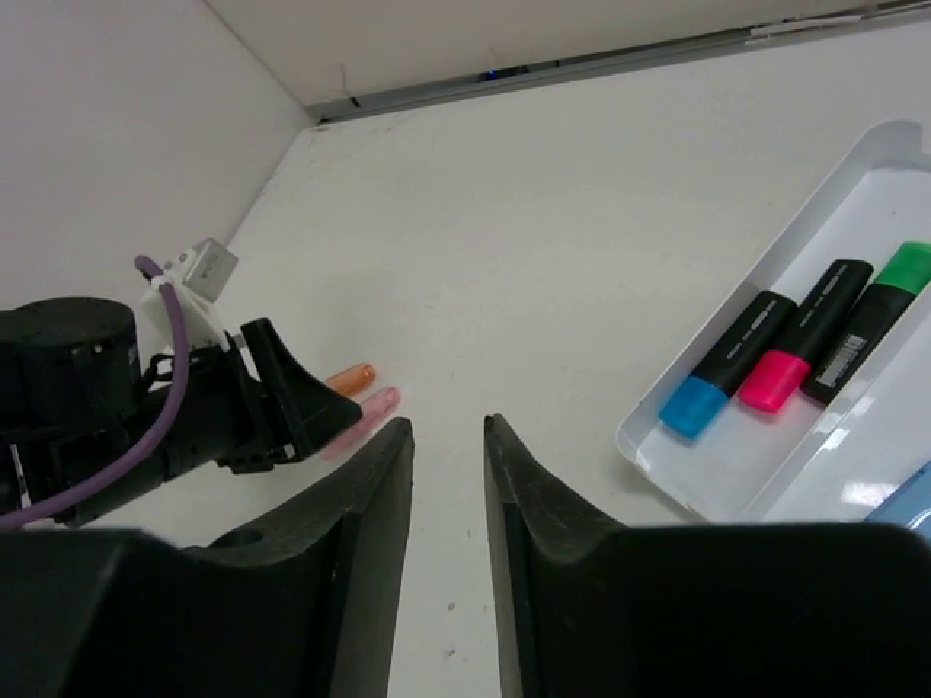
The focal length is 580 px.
What distance separates the pink highlighter at column 809, row 349 from the camera? Round it.
32 centimeters.

What distance separates the blue highlighter at column 723, row 381 from the camera? Round it.
33 centimeters.

What distance separates the white compartment tray at column 639, row 436 from the camera? Round it.
35 centimeters.

Is the blue highlighter at column 723, row 381 left or right of the gripper, and by how much? Round it.
15 centimeters right.

Which side of the fingers is the white compartment tray at column 639, row 436 on, and how far over? Round it.
11 centimeters right.

